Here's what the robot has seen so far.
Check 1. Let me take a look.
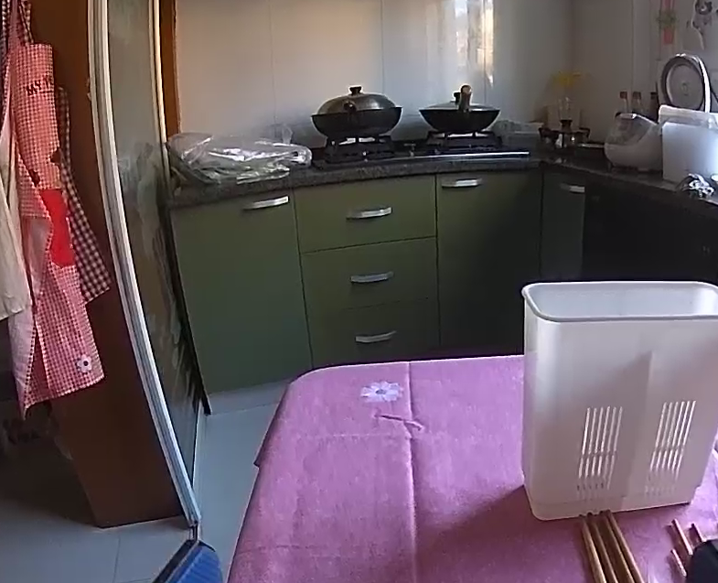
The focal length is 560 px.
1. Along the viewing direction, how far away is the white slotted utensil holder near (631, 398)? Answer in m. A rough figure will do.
That's 0.3 m.
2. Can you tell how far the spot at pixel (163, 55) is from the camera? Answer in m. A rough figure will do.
Roughly 1.9 m from the viewpoint.
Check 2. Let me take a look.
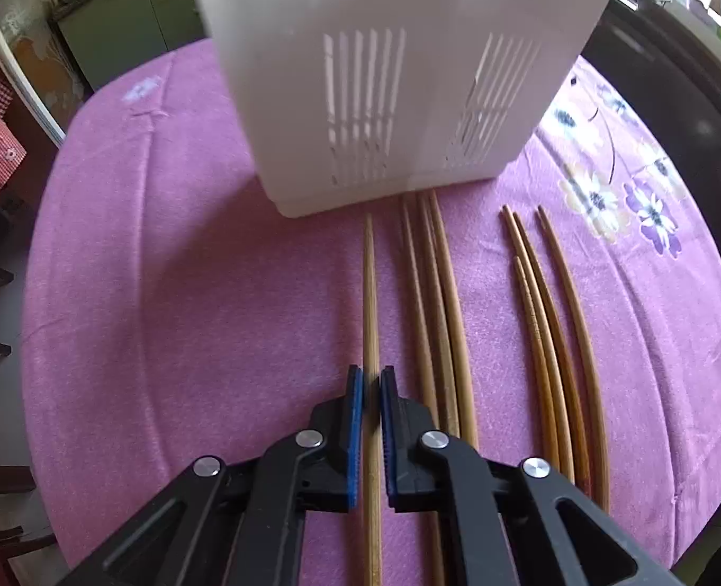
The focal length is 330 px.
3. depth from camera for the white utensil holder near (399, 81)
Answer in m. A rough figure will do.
The camera is 0.1 m from the white utensil holder near (399, 81).
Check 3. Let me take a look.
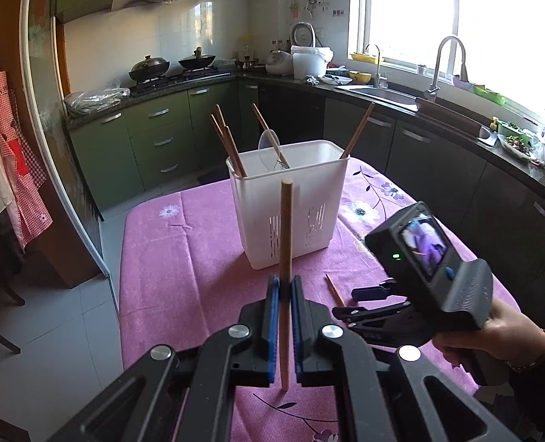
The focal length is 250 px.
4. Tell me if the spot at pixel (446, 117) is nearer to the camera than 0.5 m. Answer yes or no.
No
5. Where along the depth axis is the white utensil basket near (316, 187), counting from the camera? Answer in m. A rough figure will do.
The depth is 0.3 m.
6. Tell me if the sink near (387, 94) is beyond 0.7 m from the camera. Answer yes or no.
Yes
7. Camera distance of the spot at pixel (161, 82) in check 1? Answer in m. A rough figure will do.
1.9 m, roughly.
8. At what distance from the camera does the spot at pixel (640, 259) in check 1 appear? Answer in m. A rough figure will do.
Maybe 1.4 m.
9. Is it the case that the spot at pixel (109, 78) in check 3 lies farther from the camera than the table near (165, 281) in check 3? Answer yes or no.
Yes
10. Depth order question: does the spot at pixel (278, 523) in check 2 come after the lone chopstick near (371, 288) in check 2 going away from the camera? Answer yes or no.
No
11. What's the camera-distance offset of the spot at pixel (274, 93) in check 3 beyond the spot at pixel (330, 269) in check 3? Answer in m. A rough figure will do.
1.0 m farther.
